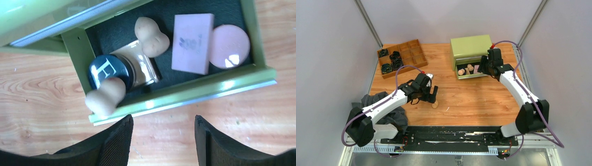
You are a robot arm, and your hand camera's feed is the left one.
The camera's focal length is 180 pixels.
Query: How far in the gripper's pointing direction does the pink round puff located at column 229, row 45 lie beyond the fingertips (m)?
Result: approx. 0.110 meters
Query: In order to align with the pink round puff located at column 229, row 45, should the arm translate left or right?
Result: right
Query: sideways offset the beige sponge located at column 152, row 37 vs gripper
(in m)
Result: left: 0.019 meters
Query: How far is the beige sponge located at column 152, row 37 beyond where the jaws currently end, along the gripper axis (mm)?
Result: approx. 120 millimeters
